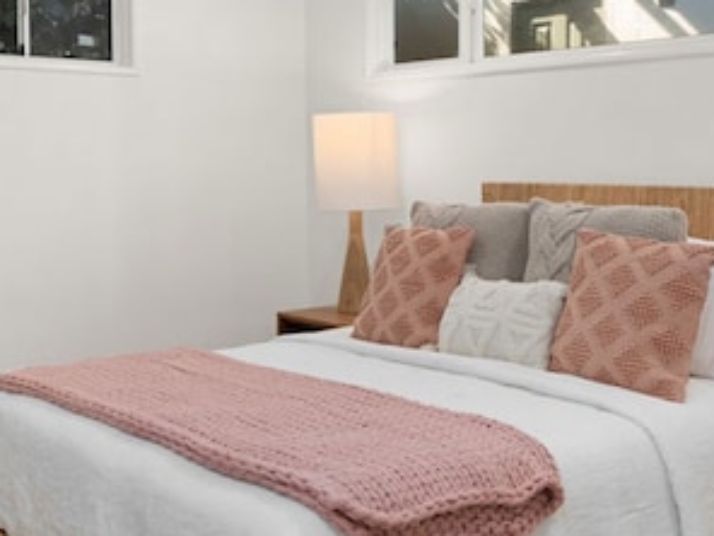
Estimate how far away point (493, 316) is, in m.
3.010
